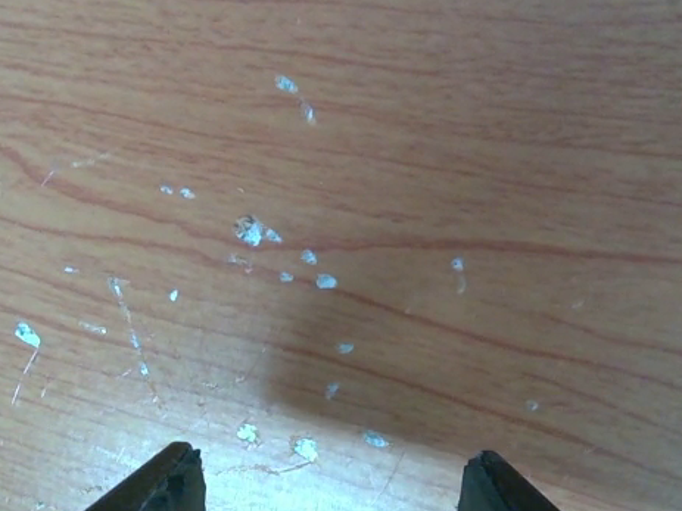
The point at column 635, row 133 has a depth from the camera of 9.6 centimeters.
The point at column 92, row 237 is at a depth of 11.5 centimeters.
The picture puts the point at column 114, row 139 at a depth of 11.2 centimeters.
From the point at column 67, row 97 to the point at column 635, row 133 it is 10.4 centimeters.
The z-distance from the camera to the point at column 67, row 97 is 11.3 centimeters.
